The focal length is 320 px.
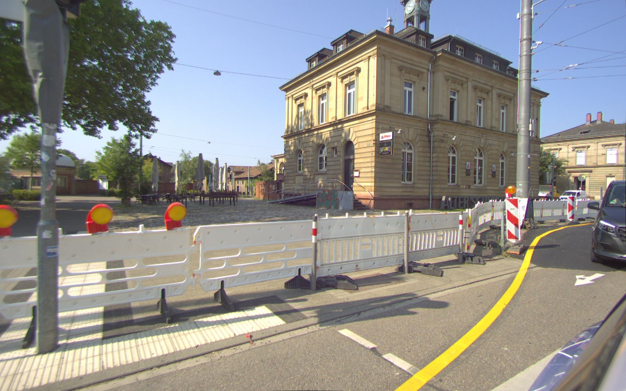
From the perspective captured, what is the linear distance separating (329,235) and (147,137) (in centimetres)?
2502

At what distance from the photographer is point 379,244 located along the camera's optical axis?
8687mm

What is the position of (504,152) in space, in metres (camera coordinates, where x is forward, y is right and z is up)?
(26.63, 16.14, 3.13)

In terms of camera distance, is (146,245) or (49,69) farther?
(146,245)

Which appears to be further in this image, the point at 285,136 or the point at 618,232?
the point at 285,136

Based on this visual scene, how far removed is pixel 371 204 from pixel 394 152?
130 inches

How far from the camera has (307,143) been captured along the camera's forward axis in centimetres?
2624

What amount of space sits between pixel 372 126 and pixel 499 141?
12.7 meters

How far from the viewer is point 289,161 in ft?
95.8

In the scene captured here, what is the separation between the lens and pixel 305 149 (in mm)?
26586

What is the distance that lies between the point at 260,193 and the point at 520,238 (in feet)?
93.6

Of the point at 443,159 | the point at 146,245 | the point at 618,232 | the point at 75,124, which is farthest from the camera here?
the point at 75,124

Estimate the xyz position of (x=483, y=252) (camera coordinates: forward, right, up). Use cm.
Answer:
(802, 433, -143)

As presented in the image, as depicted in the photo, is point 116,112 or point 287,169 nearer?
point 116,112

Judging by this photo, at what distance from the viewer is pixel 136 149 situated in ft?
143

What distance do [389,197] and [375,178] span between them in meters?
1.56

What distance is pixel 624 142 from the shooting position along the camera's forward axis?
150 feet

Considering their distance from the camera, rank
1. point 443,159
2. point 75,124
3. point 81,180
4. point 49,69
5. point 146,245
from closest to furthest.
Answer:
point 49,69
point 146,245
point 443,159
point 75,124
point 81,180

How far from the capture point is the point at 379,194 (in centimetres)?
1969

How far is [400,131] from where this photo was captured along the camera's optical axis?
63.4ft

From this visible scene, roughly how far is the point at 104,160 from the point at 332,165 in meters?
34.1

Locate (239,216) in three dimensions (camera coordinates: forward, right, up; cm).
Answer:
(1582, -340, -118)

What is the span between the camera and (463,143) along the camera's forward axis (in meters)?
23.2
